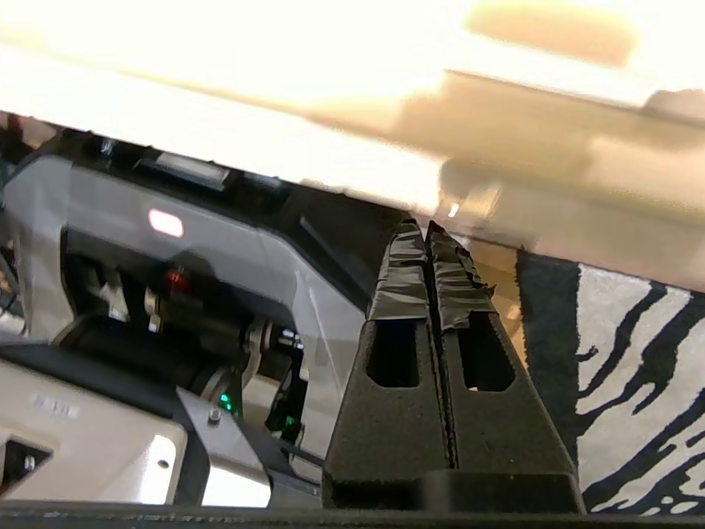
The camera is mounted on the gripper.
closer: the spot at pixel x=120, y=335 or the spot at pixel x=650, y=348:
The spot at pixel x=120, y=335.
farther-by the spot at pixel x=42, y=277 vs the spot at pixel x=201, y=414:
18.5 cm.
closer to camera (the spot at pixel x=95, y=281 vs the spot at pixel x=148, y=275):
The spot at pixel x=148, y=275.
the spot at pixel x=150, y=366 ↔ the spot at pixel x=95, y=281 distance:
21.7 cm.
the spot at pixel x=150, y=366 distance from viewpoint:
46.5 cm.
